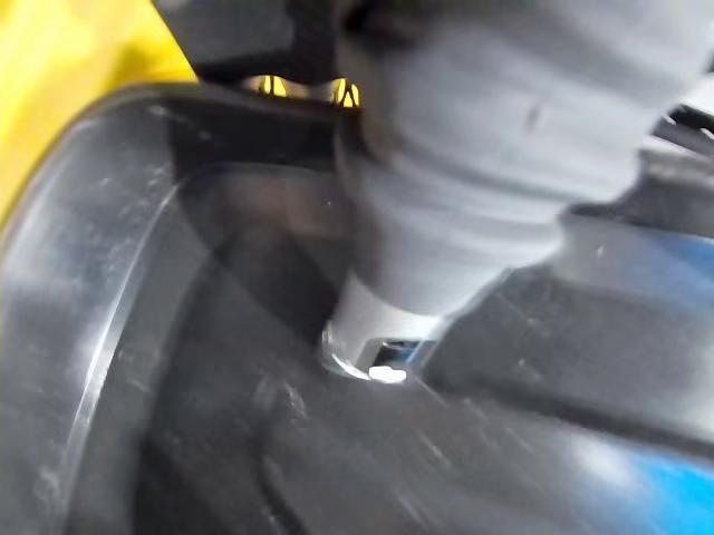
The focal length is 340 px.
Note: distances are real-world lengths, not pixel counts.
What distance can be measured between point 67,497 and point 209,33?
15.9 centimetres

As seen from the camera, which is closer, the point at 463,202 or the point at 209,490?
the point at 463,202

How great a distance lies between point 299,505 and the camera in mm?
118

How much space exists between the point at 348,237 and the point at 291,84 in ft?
0.168

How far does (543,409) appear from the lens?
102 millimetres

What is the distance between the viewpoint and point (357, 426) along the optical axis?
0.362 ft

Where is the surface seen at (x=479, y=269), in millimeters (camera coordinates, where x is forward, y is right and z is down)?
(69, 23, -1)

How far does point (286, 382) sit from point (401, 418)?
1.61 inches

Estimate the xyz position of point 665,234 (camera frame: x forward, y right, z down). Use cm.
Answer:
(10.4, 9.1, -1.3)

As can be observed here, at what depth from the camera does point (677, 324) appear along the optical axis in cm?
9.9

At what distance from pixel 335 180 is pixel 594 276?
0.298 ft

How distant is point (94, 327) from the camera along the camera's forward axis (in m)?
0.123

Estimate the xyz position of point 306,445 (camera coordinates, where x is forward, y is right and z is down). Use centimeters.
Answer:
(11.3, -2.0, 5.6)

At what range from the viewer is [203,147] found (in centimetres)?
12.1

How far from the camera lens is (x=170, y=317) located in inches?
5.02

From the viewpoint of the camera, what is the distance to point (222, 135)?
11.6cm

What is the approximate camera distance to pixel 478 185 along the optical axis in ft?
0.198

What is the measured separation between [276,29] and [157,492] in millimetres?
153

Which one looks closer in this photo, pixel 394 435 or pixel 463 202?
pixel 463 202

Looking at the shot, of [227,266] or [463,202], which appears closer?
[463,202]

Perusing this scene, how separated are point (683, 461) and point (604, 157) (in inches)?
5.32
